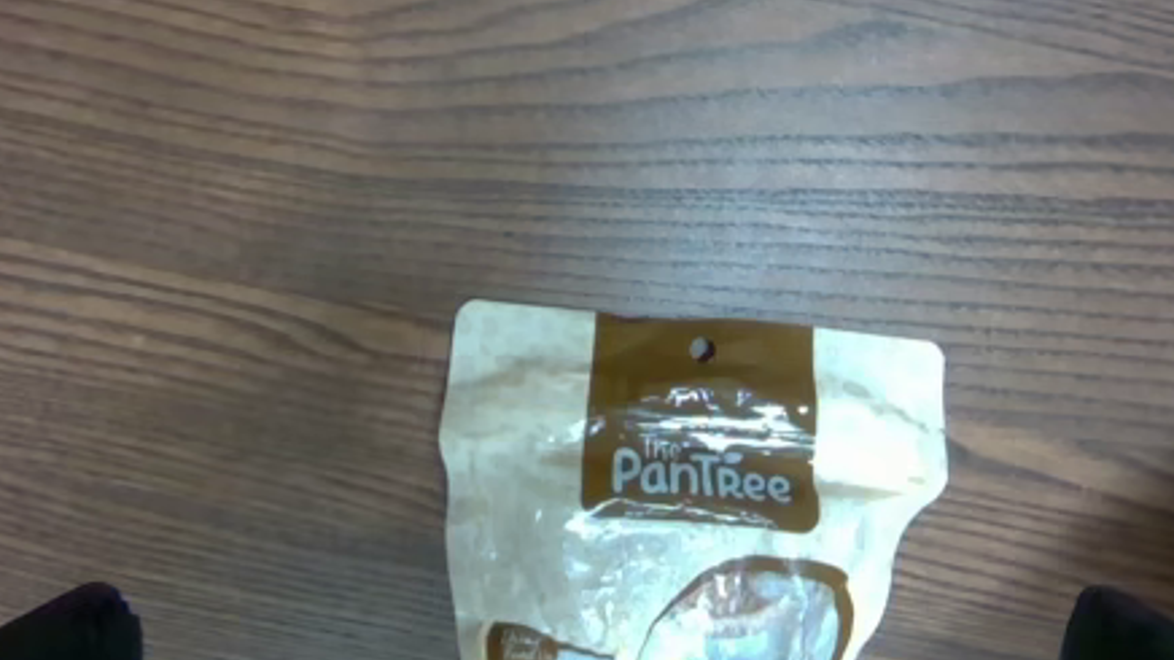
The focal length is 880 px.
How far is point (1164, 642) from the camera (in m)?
0.078
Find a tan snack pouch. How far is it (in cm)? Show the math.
Pixel: (696, 459)
Opposite edges: (448, 554), (892, 554)
Apparent size = 892 − 448 = 444 px
Physical size ≈ 14.0 cm
Depth = focal length × physical size ÷ apparent size = 880 × 14.0 ÷ 444 = 27.7 cm
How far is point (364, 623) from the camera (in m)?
0.282
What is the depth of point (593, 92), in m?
0.273
